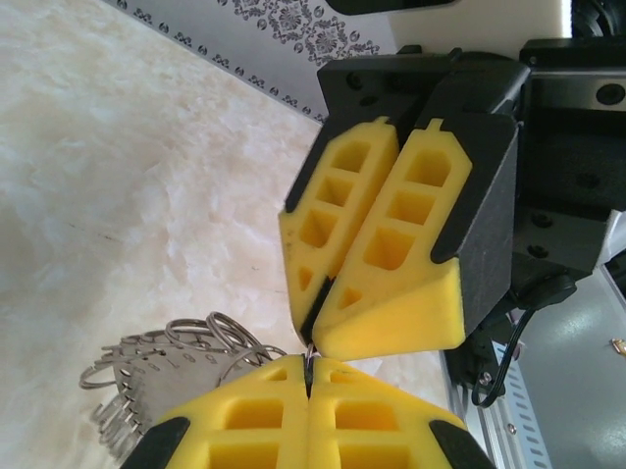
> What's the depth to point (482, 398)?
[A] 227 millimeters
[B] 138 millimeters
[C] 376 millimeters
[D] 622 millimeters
[C] 376 millimeters
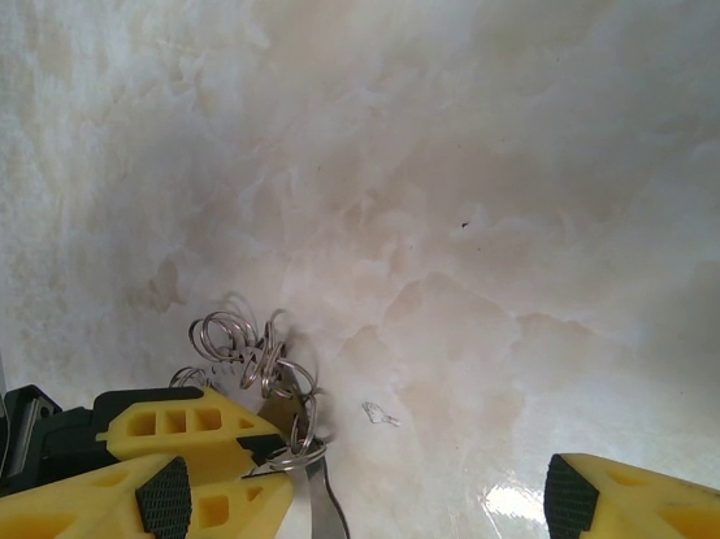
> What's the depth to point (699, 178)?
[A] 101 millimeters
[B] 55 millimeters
[A] 101 millimeters
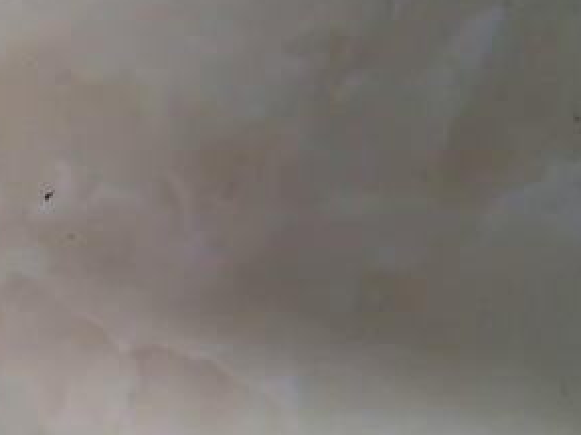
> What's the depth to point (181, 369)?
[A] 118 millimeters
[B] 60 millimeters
[A] 118 millimeters
